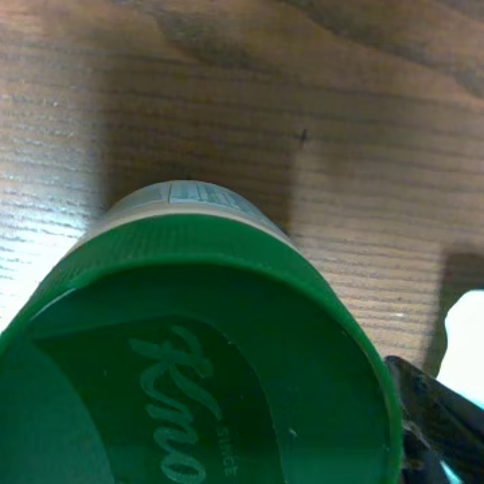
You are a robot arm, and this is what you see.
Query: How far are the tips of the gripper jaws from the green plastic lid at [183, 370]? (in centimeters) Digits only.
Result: 3.5
